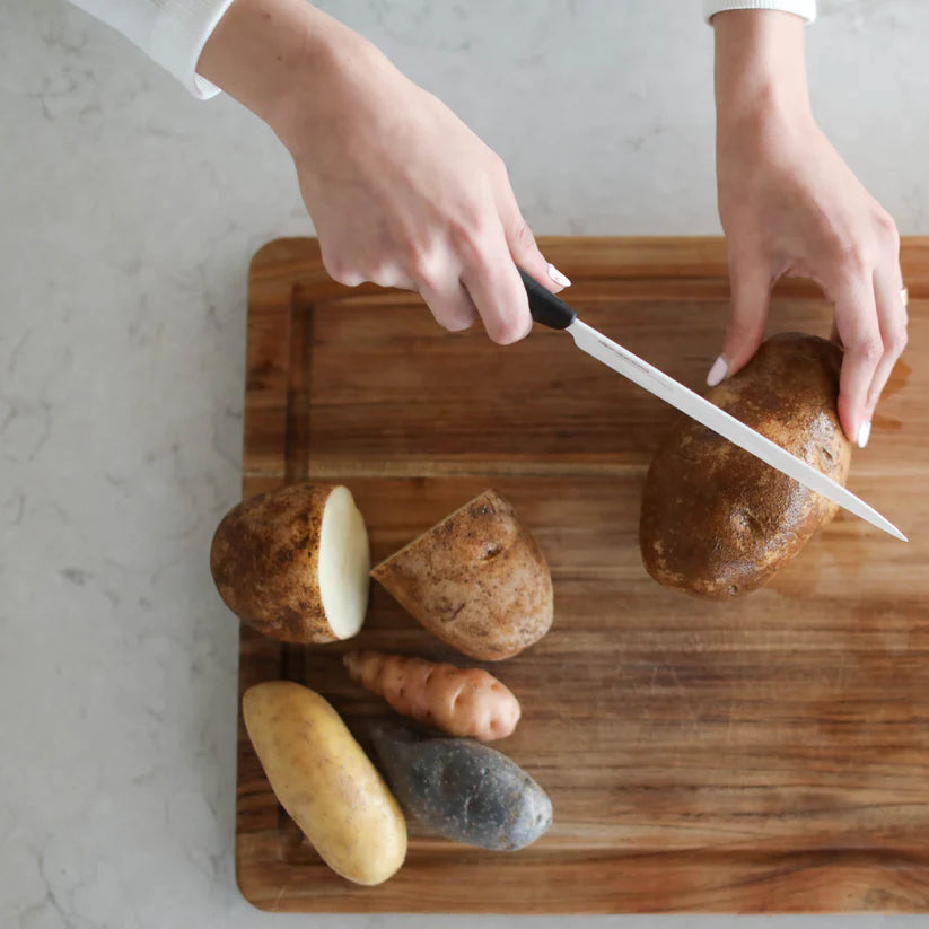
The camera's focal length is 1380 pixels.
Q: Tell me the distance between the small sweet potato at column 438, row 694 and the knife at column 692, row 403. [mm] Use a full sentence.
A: The actual distance between the small sweet potato at column 438, row 694 and the knife at column 692, row 403 is close to 207 mm.
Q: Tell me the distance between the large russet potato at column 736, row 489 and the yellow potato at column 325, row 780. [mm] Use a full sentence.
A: The actual distance between the large russet potato at column 736, row 489 and the yellow potato at column 325, row 780 is close to 264 mm.
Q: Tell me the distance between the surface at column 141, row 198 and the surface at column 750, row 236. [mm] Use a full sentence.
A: The actual distance between the surface at column 141, row 198 and the surface at column 750, row 236 is close to 367 mm.
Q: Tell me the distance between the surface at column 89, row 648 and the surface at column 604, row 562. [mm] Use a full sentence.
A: The actual distance between the surface at column 89, row 648 and the surface at column 604, row 562 is close to 304 mm.
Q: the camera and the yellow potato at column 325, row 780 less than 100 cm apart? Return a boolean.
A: true
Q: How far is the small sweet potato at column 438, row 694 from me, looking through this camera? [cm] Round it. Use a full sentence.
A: Measured from the camera, the small sweet potato at column 438, row 694 is 75 cm away.
